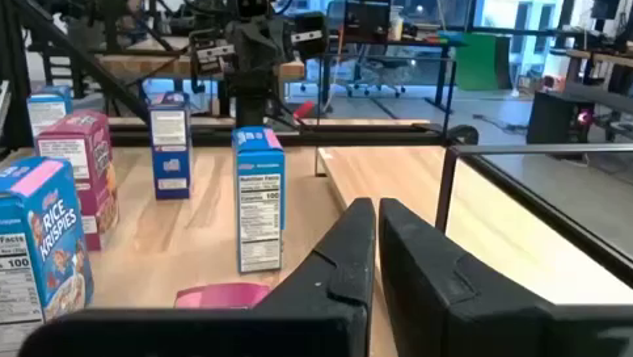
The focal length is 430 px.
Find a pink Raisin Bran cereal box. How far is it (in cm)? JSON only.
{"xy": [74, 139], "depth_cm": 37.7}
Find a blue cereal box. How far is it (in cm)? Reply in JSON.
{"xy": [15, 217], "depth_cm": 25.6}
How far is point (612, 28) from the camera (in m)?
3.394
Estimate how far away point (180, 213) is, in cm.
44.4
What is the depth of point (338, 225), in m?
0.089
